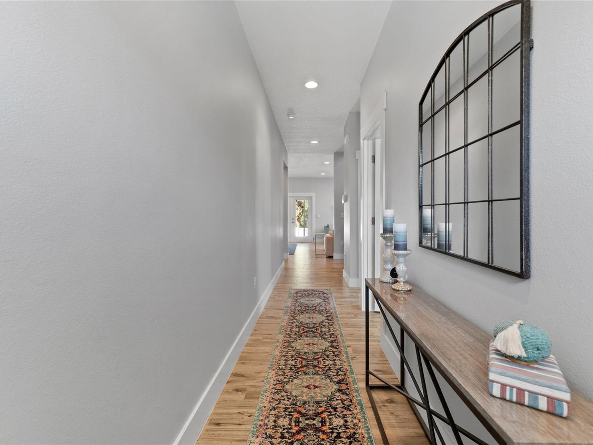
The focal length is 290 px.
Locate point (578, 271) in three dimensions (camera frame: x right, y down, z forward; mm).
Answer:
(691, 121, 680)

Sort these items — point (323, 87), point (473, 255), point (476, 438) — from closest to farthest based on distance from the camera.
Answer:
point (476, 438) → point (473, 255) → point (323, 87)

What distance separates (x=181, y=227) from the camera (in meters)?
1.27

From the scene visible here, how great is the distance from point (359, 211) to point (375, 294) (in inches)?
90.2

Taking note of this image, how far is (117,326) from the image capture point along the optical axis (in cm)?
87

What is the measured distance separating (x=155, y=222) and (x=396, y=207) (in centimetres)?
158

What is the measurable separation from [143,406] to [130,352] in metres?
0.22

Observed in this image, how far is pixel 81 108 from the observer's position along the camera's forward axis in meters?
0.73

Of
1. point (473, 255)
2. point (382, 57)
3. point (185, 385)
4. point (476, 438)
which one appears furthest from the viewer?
point (382, 57)

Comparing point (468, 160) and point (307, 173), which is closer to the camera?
point (468, 160)

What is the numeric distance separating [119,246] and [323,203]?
1104 cm

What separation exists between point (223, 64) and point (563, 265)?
6.44 ft

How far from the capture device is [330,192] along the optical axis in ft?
38.3

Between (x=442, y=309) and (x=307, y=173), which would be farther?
(x=307, y=173)

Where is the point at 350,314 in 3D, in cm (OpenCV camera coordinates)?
(59, 101, 313)

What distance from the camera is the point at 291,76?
3163 mm

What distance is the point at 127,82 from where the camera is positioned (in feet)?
2.95

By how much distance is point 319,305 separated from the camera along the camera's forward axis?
3458 millimetres

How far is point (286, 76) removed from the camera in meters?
3.17

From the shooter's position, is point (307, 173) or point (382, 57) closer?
point (382, 57)

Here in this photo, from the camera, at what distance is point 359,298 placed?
3.64 metres

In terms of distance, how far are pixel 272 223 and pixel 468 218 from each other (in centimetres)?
331

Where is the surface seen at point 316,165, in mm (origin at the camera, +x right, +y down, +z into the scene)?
(618, -1748, 8866)
